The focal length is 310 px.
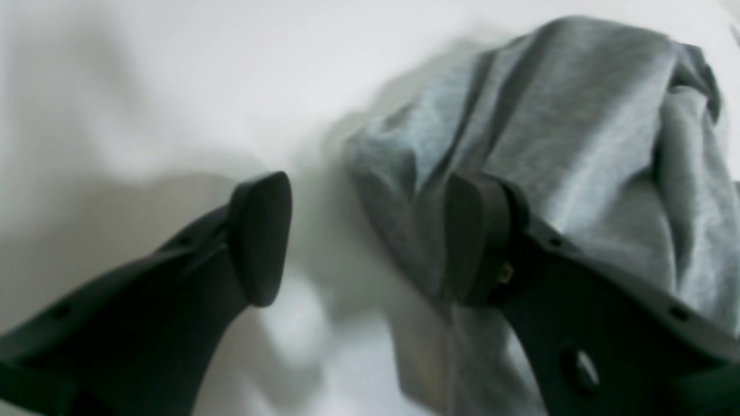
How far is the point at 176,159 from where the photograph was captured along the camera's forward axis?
0.112 meters

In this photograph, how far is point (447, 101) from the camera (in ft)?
0.435

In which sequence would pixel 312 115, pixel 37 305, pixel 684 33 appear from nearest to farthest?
pixel 37 305 < pixel 312 115 < pixel 684 33

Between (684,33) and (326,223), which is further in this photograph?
(684,33)

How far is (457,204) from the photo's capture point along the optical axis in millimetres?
94

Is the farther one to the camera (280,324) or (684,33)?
(684,33)

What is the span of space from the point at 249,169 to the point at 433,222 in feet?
0.239

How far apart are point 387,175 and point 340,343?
6.3 cm

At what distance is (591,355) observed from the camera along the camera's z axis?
0.061 meters

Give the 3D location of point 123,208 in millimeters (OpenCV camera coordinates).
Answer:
(-84, -1, 103)

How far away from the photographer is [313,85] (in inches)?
5.45

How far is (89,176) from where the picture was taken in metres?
0.103

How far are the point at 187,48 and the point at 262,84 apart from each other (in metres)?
0.032

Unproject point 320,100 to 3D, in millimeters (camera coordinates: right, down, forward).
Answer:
(-24, -49, 137)

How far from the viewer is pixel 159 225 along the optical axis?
0.105 m

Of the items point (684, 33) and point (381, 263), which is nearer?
point (381, 263)

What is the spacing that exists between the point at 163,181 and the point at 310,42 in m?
0.088

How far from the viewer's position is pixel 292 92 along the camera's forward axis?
134 mm

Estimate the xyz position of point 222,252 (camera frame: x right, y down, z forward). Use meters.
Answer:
(-0.037, 0.010, 0.075)

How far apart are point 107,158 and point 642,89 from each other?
197 millimetres

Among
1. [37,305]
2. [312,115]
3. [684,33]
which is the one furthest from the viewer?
[684,33]

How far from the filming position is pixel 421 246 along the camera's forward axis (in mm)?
121

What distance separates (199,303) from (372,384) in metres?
0.070
